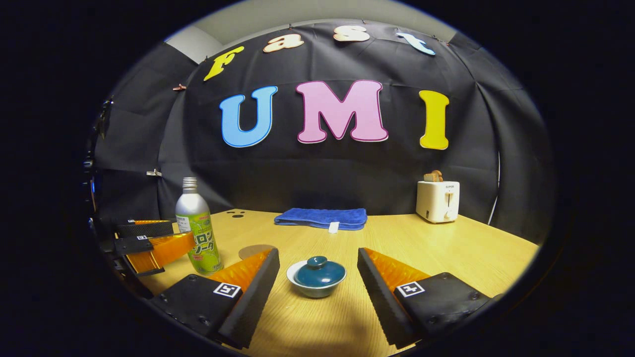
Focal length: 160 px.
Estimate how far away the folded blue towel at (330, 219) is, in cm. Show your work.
Physical size ~ 36.3 cm
Opposite edges: (274, 219), (367, 219)
Size in the image = 367 - 274 = 93 px
Distance = focal length * physical size / size in the image = 160 * 36.3 / 93 = 62.5 cm
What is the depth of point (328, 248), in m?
0.375
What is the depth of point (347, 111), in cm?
59.3
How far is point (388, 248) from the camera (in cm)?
34.3
